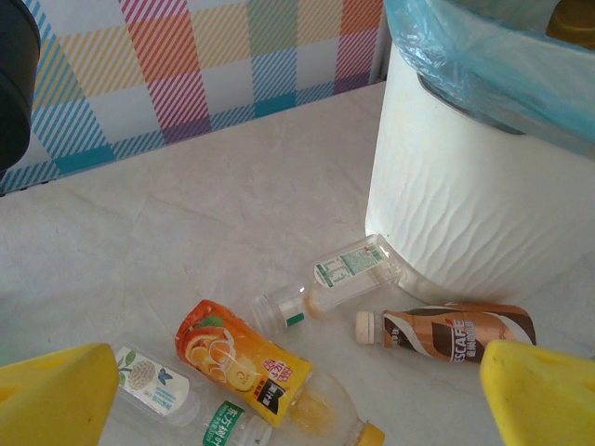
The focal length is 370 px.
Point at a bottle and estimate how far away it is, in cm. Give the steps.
Location: (451, 332)
Edges: (356, 333), (535, 333)
Apparent span = 535 - 356 = 179 px
Real span ≈ 16.2 cm
Distance from the camera = focal length * real span / apparent span = 370 * 16.2 / 179 = 33.5 cm
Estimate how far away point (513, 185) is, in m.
0.24
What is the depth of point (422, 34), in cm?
22.4
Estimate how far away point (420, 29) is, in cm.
22.3
